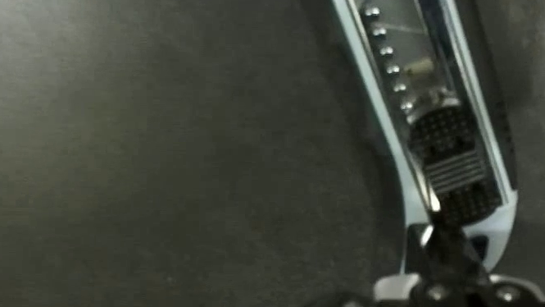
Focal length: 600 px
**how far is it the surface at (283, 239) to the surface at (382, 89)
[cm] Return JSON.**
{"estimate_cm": 6.2}

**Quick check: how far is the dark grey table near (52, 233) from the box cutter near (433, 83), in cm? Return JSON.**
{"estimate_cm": 12.5}

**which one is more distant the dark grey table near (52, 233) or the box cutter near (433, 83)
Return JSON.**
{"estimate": "dark grey table"}

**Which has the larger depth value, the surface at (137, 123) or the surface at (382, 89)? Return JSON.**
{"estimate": "surface at (137, 123)"}

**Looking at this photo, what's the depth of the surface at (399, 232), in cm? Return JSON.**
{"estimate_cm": 18.7}

